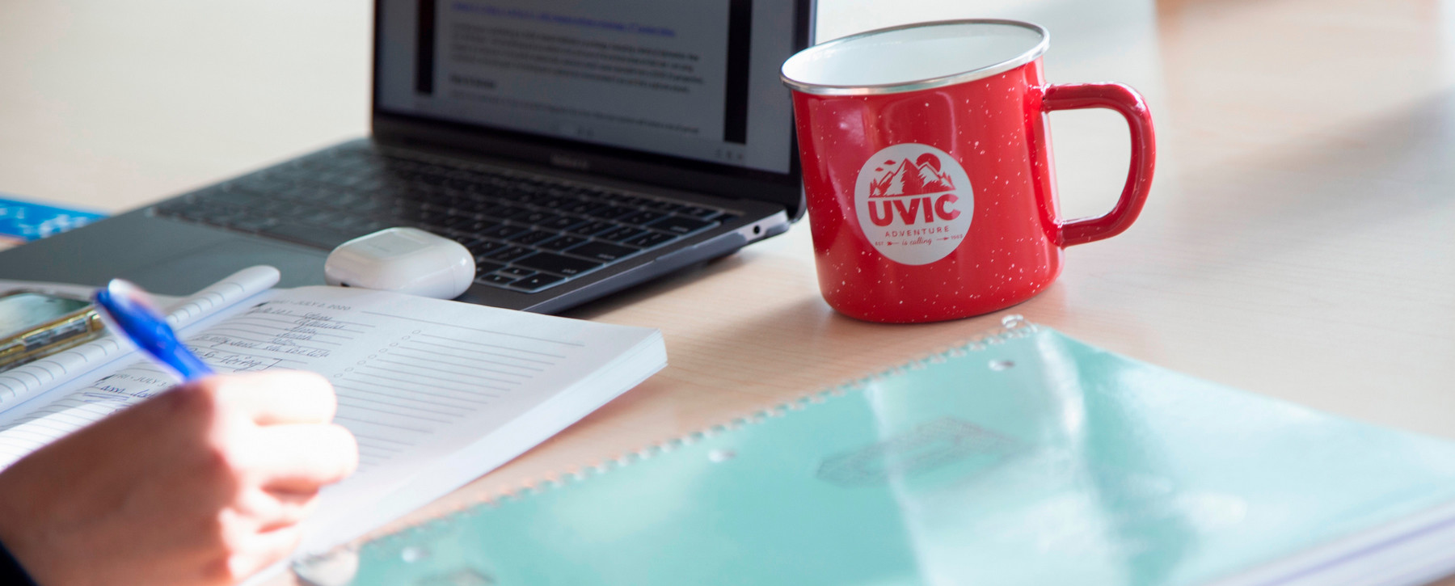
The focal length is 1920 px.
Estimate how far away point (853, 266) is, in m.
0.66
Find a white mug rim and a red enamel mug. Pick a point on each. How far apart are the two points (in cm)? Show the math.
White mug rim: pixel (916, 83), depth ≈ 62.2 cm
Red enamel mug: pixel (943, 166), depth ≈ 63.2 cm
Difference across the image ≈ 2.8 cm
Depth difference = 63.2 - 62.2 = 1.0 cm
Total distance = √(difference across the image² + depth difference²) = √(2.8² + 1.0²) = 3.0 cm
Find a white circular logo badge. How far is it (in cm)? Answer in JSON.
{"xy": [914, 202], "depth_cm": 63.6}
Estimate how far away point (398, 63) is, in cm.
94.5
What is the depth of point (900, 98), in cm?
62.6
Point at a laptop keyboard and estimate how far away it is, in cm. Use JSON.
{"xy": [454, 209], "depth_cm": 82.8}
